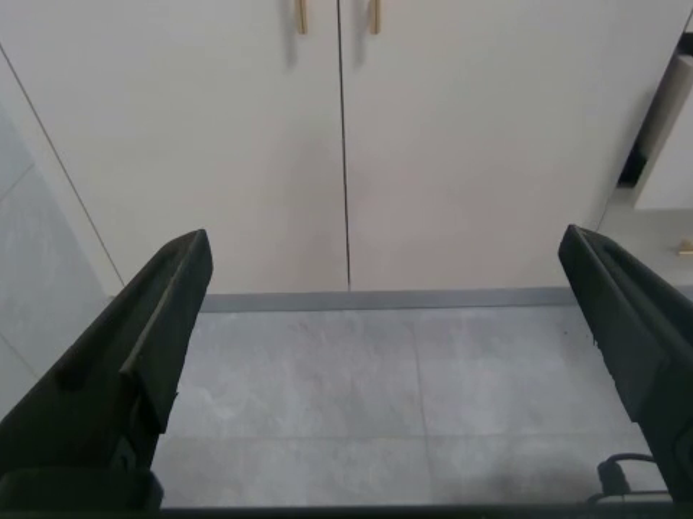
Please tell me the depth of the surface at (88, 222) as seen from the camera.
(1) 232.1 cm
(2) 130.0 cm
(3) 40.7 cm
(4) 72.8 cm
=> 4
Give the depth of the surface at (573, 118) relative to the camera.
(1) 41.0 cm
(2) 63.2 cm
=> 2
For this image, determine the depth of the surface at (364, 473).
(1) 102.9 cm
(2) 210.3 cm
(3) 147.1 cm
(4) 71.9 cm
=> 4
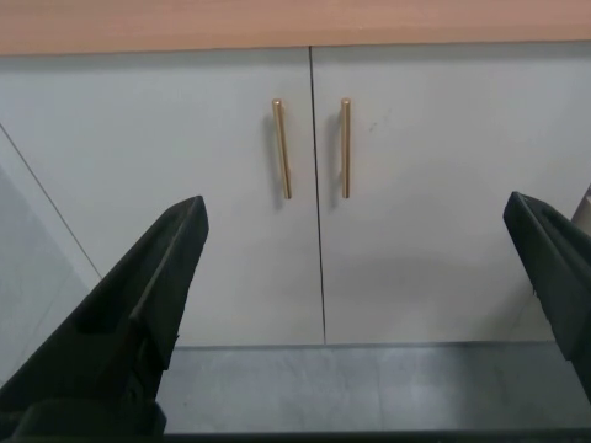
Please tell me the depth of the surface at (539, 69) as seen from the camera.
(1) 29.8 cm
(2) 44.2 cm
=> 2
Give the depth of the surface at (206, 132) relative to the camera.
(1) 108.9 cm
(2) 51.9 cm
=> 2
For this image, determine the depth of the surface at (373, 352).
(1) 68.3 cm
(2) 98.5 cm
=> 2
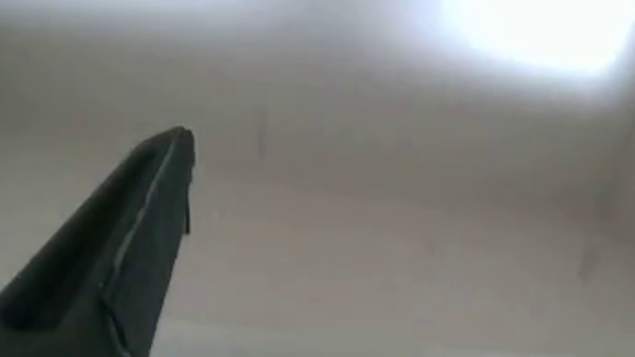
Please tell me the depth of the surface at (196, 24) as seen from the camera.
(1) 29.5 cm
(2) 51.6 cm
(3) 16.9 cm
=> 1
Give the depth of the surface at (404, 162) relative to the camera.
(1) 61.5 cm
(2) 32.3 cm
(3) 117.1 cm
(4) 222.8 cm
=> 2
For this image, determine the depth of the surface at (626, 10).
(1) 9.1 cm
(2) 29.2 cm
(3) 52.5 cm
(4) 16.3 cm
=> 2
